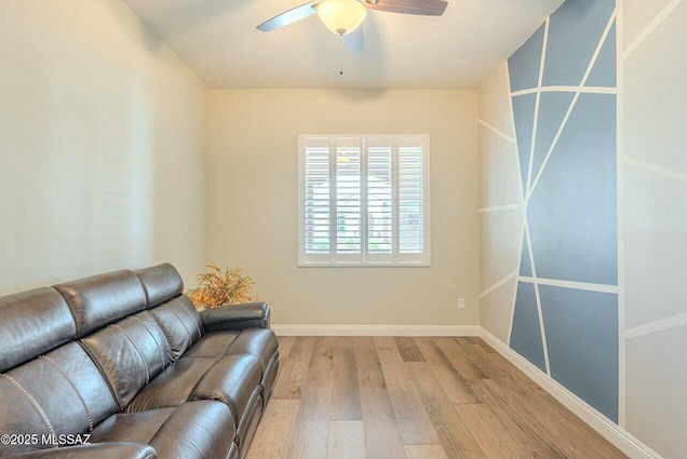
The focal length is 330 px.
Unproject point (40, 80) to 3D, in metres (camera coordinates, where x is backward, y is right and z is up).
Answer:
(-1.81, -1.65, 0.81)

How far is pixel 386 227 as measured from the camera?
4141mm

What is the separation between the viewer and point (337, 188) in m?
4.14

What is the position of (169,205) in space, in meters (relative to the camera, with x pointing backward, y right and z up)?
(-3.25, -1.70, 0.23)

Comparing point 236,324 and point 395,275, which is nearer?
point 236,324

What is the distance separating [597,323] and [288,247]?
10.2ft

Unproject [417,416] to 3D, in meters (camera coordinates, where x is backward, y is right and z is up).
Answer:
(-2.37, 0.53, -1.33)

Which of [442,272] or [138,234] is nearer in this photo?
[138,234]

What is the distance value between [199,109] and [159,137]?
1036 millimetres

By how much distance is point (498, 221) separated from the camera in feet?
12.0

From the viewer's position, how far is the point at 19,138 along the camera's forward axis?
5.60 feet

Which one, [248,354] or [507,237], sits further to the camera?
[507,237]

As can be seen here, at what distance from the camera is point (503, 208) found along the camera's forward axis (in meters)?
3.55

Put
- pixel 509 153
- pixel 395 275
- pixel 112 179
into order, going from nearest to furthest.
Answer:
pixel 112 179, pixel 509 153, pixel 395 275

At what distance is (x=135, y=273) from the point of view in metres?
2.26

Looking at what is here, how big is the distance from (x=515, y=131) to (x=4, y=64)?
12.3 feet

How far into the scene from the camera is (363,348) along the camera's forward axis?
146 inches

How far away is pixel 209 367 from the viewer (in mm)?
2055

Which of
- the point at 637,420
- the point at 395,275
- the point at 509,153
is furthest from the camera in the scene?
the point at 395,275

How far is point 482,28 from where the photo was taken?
291 cm

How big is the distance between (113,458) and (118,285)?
52.2 inches

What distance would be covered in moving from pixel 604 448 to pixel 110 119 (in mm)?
3933

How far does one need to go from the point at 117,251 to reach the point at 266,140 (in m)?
2.23
